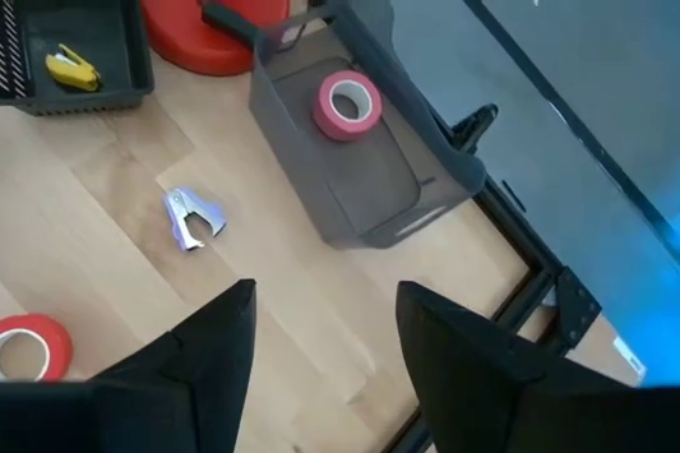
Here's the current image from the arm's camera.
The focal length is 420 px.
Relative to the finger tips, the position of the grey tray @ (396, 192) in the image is higher.
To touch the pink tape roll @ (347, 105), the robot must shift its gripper 43 millimetres to the right, 25 millimetres up and 329 millimetres forward.
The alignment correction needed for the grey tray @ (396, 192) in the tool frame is 94 millimetres to the right and 58 millimetres down.
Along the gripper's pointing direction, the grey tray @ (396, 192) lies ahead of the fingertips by 309 millimetres.
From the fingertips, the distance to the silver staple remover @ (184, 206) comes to 262 millimetres.
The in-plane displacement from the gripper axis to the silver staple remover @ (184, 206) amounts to 101 millimetres to the left and 50 millimetres down.
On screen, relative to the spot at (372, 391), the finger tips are higher.
